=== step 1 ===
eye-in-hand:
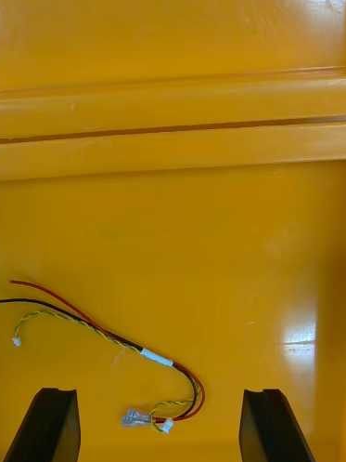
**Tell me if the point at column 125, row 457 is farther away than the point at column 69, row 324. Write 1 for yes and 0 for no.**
1

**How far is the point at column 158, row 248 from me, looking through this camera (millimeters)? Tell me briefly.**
About 232 millimeters from the camera.

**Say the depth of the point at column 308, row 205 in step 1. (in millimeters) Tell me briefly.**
Its depth is about 225 millimeters.

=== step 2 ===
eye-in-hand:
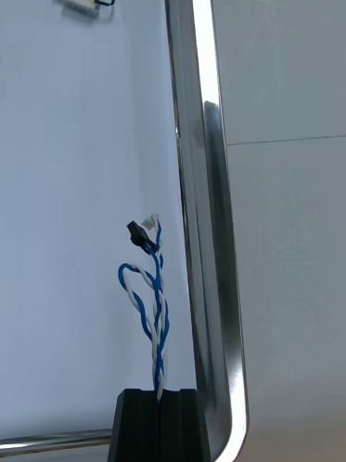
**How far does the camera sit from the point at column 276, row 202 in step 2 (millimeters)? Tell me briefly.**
Maybe 235 millimeters.

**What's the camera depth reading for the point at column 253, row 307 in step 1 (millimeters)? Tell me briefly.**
The camera is 249 millimeters from the point at column 253, row 307 in step 1.

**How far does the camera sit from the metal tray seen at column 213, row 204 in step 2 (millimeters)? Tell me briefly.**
203 millimeters from the camera.

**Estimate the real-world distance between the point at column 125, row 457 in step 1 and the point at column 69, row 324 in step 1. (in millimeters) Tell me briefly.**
About 130 millimeters.

